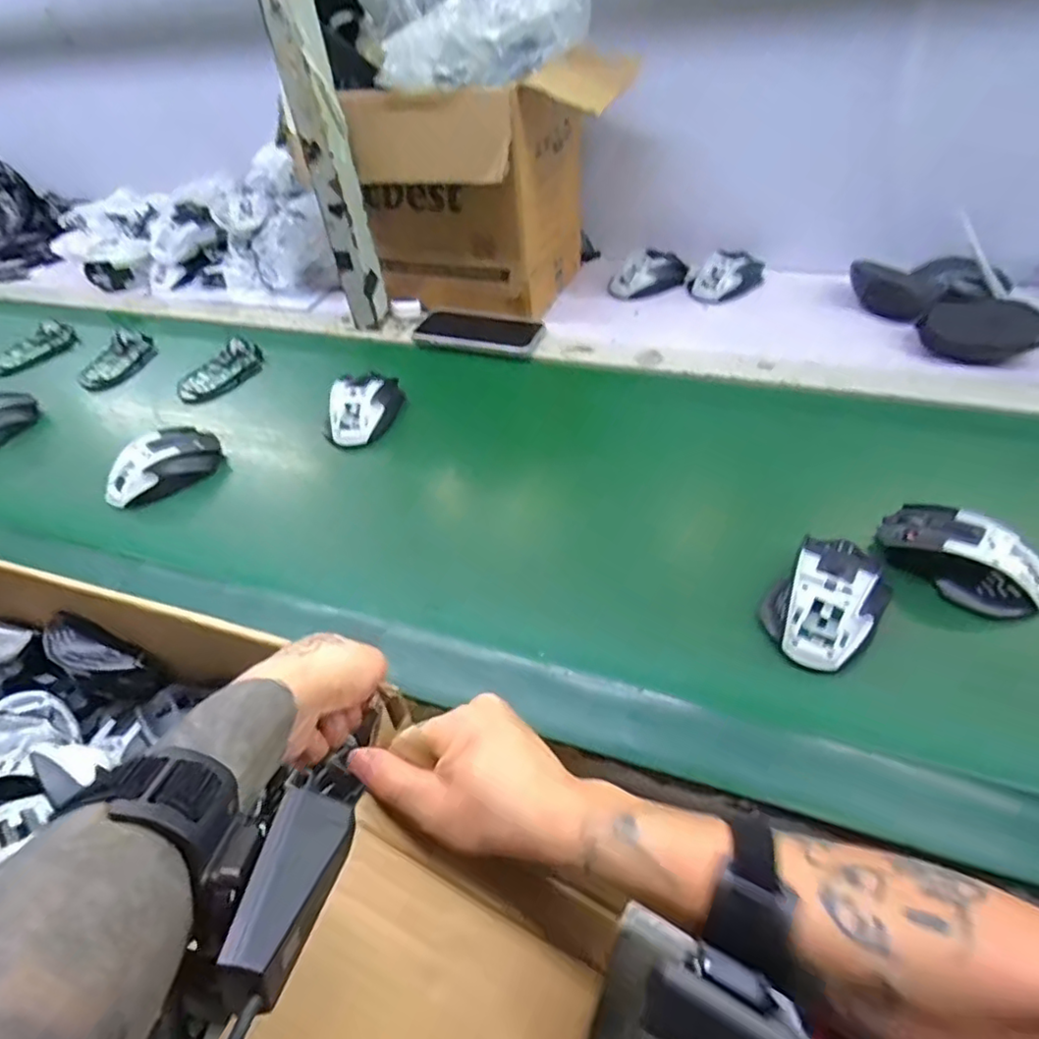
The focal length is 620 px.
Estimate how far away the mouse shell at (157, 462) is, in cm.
63.1
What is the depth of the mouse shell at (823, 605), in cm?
44.9
